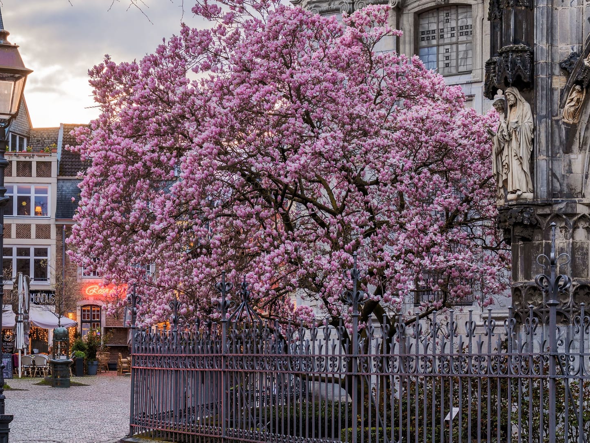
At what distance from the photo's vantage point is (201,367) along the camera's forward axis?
14.7m

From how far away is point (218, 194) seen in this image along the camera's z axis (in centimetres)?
1807

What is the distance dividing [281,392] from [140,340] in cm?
366

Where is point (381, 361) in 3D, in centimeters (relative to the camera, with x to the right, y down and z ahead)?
(92, 148, 1212)

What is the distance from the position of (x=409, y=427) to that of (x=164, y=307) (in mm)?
7810

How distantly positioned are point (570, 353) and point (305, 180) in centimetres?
910

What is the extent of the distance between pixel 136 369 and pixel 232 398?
2.69m

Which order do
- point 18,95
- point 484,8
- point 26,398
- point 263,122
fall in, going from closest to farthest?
1. point 18,95
2. point 263,122
3. point 484,8
4. point 26,398

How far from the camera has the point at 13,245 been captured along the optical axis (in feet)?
205

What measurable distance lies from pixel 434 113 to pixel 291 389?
6.13m

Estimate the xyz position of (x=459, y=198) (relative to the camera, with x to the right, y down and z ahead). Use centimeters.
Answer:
(263, -36, 1827)

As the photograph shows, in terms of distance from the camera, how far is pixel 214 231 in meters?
18.1

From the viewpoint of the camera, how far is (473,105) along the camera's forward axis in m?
24.7

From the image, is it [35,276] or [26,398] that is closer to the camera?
[26,398]

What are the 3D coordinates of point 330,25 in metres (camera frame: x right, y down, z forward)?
(0.58, -3.23, 18.90)

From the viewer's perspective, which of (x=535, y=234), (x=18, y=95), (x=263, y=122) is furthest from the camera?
(x=263, y=122)

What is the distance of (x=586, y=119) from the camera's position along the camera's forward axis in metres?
14.7

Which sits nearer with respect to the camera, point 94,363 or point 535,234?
point 535,234

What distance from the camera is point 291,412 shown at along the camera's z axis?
44.7 ft

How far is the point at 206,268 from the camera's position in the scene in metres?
17.8

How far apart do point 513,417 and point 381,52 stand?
14.3 metres

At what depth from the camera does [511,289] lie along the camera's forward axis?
602 inches

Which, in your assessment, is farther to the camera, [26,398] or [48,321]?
[48,321]
